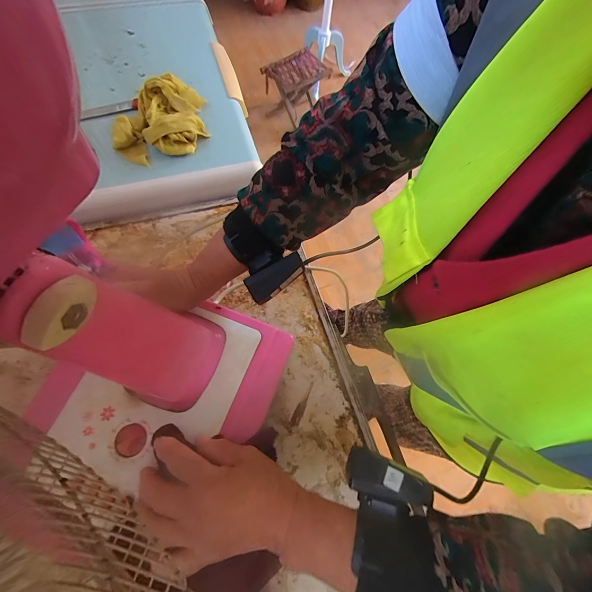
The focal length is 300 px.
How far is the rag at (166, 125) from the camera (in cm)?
48.6
